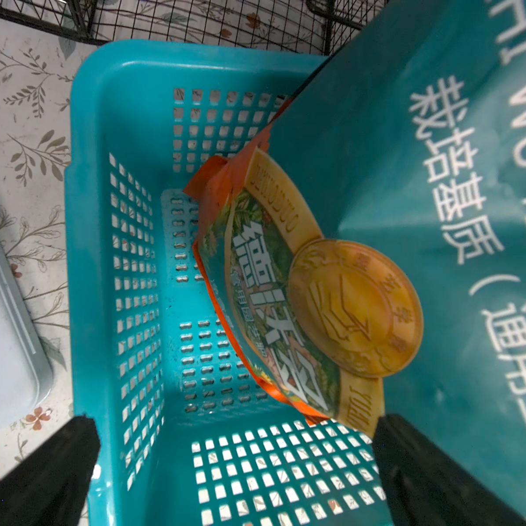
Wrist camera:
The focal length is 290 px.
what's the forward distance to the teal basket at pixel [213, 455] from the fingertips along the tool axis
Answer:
0.069 meters
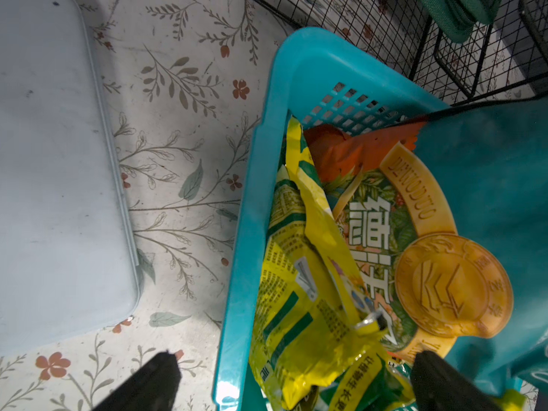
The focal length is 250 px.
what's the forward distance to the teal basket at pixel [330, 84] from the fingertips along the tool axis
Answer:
0.128 meters
